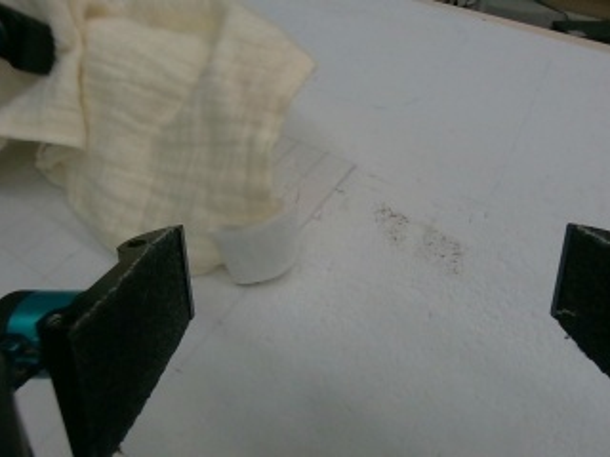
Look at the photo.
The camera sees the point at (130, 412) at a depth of 2.9 inches.
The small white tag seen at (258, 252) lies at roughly 6.9 inches from the camera.
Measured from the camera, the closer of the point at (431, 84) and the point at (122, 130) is the point at (122, 130).
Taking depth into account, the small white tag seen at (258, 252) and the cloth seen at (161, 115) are 3.1 inches apart.
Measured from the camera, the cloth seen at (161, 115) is 7.6 inches away.
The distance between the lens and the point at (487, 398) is 5.9 inches.
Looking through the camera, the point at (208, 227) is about 7.1 inches away.
